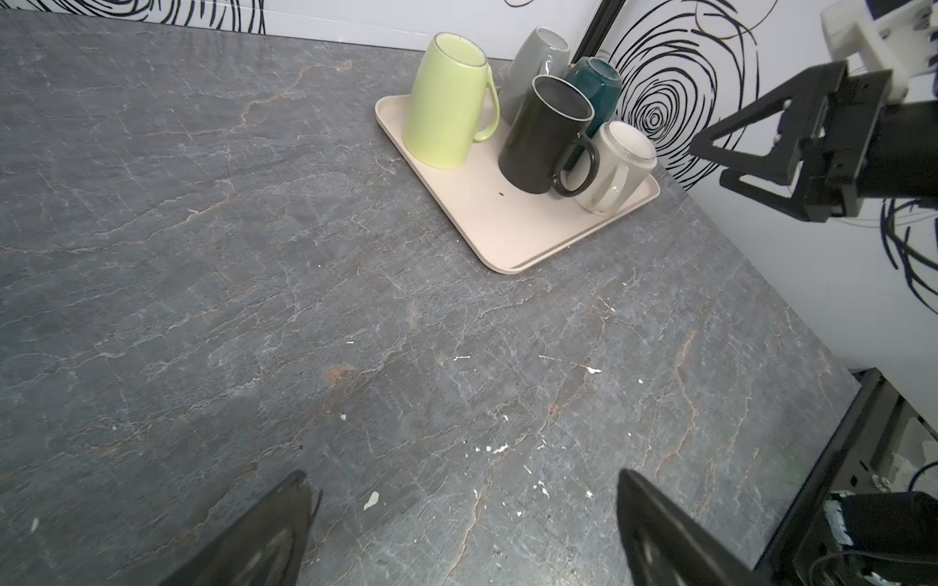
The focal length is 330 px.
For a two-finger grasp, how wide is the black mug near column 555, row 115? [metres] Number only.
0.105

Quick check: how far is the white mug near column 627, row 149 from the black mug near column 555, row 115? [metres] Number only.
0.107

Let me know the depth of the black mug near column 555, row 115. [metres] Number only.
0.349

